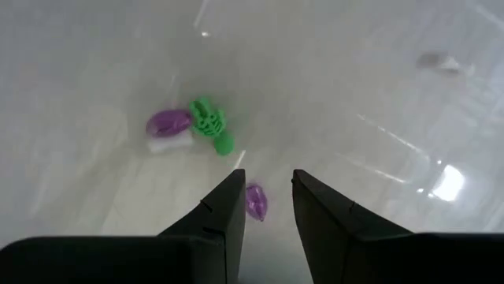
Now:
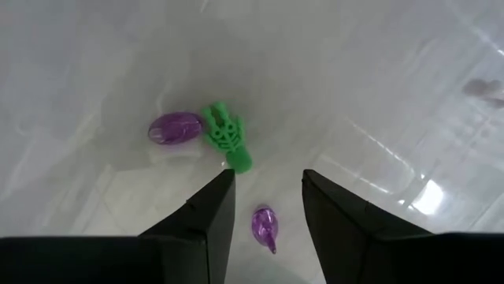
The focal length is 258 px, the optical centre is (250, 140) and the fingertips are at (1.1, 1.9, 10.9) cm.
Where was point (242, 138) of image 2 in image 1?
[223, 124]
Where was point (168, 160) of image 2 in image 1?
[164, 150]
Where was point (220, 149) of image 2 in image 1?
[206, 136]
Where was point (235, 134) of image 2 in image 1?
[217, 122]
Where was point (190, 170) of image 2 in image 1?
[184, 157]
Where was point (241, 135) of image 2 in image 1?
[222, 122]
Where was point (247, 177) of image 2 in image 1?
[234, 159]
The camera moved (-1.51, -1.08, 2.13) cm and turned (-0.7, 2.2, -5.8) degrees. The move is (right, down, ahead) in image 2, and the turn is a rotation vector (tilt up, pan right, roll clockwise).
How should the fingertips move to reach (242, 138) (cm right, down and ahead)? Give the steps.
Same point in image 1: (223, 124)
Lens distortion: small
Without the rotation = (223, 124) rotated by (0.7, -2.2, 5.8) degrees = (215, 118)
Disparity in x = 215 - 242 = -27 px
Pixels from centre = 215 - 250 = -35 px
Depth = (focal length * move right - pixels from centre * move ahead) / disparity = (258 * (-1.51) - (-35) * 2.13) / (-27) = (-389.58 - (-74.55)) / (-27) = -315.03 / (-27) = 11.7 cm
Right of the camera = (x - centre x) * depth / focal length = (242 - 250) * 11.7 / 258 = -0.4 cm
Down from the camera = (y - centre y) * depth / focal length = (138 - 140) * 11.7 / 258 = -0.1 cm
From the fingertips = (right, down, depth) - fingertips = (-0.4, -0.1, 11.7) - (1.1, 1.9, 10.9) = (-1.5, -2.0, 0.8) cm
Between the fingers? maybe
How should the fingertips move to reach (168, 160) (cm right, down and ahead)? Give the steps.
Same point in image 1: (164, 150)
Lens distortion: small
Without the rotation = (164, 150) rotated by (0.7, -2.2, 5.8) degrees = (152, 138)
Disparity in y = 138 - 160 = -22 px
Pixels from centre = 138 - 140 = -2 px
Depth = (focal length * move down - pixels from centre * move ahead) / disparity = (258 * (-1.08) - (-2) * 2.13) / (-22) = (-278.64 - (-4.26)) / (-22) = -274.38 / (-22) = 12.5 cm
Right of the camera = (x - centre x) * depth / focal length = (168 - 250) * 12.5 / 258 = -4.0 cm
Down from the camera = (y - centre y) * depth / focal length = (160 - 140) * 12.5 / 258 = 1.0 cm
From the fingertips = (right, down, depth) - fingertips = (-4.0, 1.0, 12.5) - (1.1, 1.9, 10.9) = (-5.1, -0.9, 1.6) cm
Between the fingers? no
